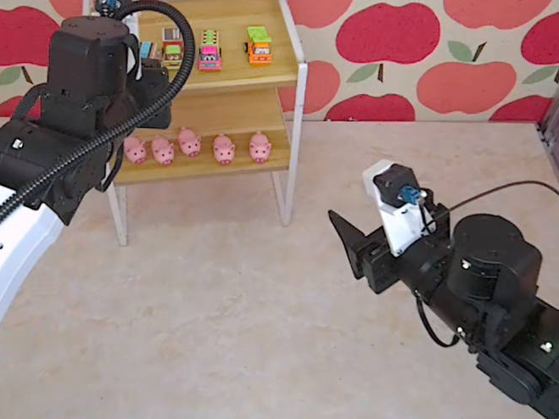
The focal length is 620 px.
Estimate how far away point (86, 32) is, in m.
0.50
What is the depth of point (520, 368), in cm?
52.1
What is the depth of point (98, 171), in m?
0.52
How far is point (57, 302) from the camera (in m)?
0.99
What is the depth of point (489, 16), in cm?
109.0
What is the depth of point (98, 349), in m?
0.94
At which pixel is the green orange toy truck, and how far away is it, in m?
(258, 47), 0.834 m
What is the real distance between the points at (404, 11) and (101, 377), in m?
0.79
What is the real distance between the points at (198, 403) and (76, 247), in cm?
33.8
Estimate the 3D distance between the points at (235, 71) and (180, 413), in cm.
48.5
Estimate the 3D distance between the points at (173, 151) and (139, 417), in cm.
38.9
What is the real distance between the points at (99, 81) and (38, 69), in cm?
70.0
